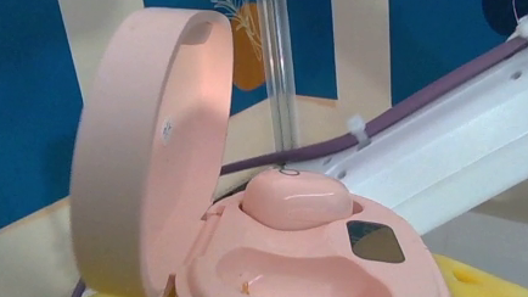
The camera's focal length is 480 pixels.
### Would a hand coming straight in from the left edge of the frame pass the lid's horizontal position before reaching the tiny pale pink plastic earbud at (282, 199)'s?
yes

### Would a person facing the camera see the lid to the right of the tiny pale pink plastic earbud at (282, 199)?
yes

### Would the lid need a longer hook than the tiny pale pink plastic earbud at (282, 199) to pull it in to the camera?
no

